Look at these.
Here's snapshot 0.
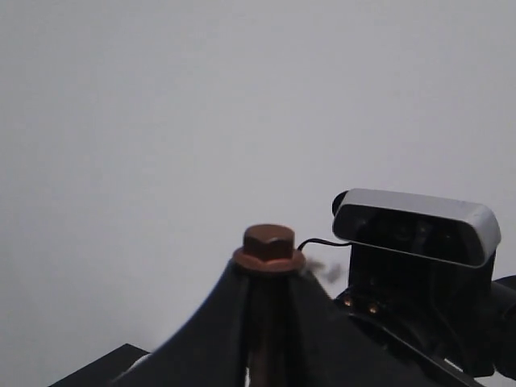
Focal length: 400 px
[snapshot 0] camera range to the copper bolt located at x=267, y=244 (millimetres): 102
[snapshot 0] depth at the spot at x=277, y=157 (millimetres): 624
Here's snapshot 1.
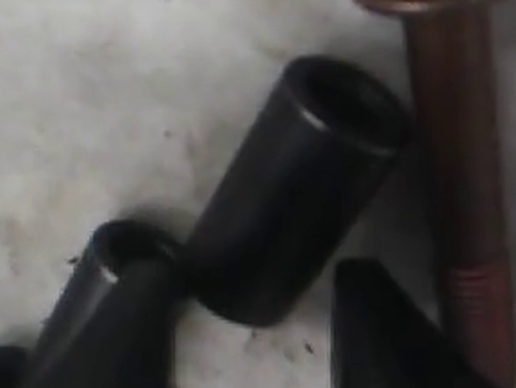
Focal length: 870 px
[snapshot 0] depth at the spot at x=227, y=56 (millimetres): 620
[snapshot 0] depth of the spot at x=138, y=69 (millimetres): 681
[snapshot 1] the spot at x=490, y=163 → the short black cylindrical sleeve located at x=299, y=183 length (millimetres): 24
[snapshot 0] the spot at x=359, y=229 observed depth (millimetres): 207
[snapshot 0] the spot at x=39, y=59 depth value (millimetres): 751
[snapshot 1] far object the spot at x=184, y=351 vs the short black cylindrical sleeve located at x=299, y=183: spot at x=184, y=351
